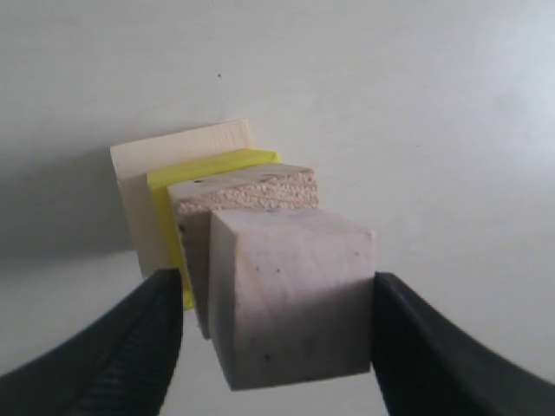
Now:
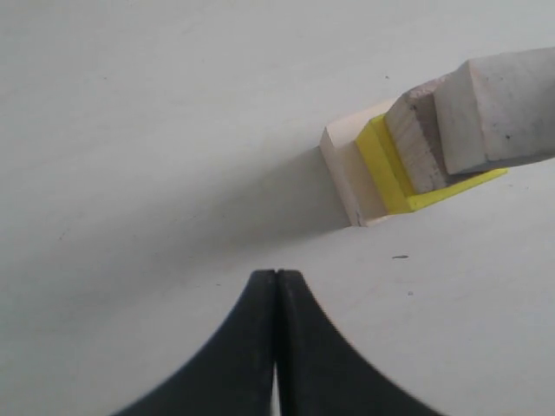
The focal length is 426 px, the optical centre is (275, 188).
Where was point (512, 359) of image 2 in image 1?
[287, 394]
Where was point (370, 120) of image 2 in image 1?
[151, 184]
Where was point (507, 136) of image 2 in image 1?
[267, 356]
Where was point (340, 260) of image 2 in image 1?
[123, 288]
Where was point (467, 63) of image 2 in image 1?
[235, 238]
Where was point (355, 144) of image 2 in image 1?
[146, 178]
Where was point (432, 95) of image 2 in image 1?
[209, 216]
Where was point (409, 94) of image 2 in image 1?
[178, 208]
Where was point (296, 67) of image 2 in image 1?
[101, 32]
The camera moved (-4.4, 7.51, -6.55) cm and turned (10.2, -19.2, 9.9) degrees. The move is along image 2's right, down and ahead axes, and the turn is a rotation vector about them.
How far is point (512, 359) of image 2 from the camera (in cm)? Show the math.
Match in image 1: (287, 394)
Lens distortion: small
With the camera's turn undone = (287, 394) rotated by (-10.2, 19.2, -9.9) degrees = (500, 503)
Parallax in y = 503 - 359 = 144 px
Pixels from centre = 503 - 188 = 315 px
Depth = (focal length * move down - pixels from centre * move ahead) / parallax = (426 * 7.51 - 315 * (-6.55)) / 144 = (3199.26 - (-2063.25)) / 144 = 5262.51 / 144 = 36.5 cm
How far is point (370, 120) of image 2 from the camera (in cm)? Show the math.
Match in image 1: (151, 184)
Lens distortion: small
With the camera's turn undone = (151, 184) rotated by (-10.2, 19.2, -9.9) degrees = (304, 268)
Parallax in y = 268 - 120 = 148 px
Pixels from centre = 268 - 188 = 80 px
Depth = (focal length * move down - pixels from centre * move ahead) / parallax = (426 * 7.51 - 80 * (-6.55)) / 148 = (3199.26 - (-524)) / 148 = 3723.26 / 148 = 25.2 cm
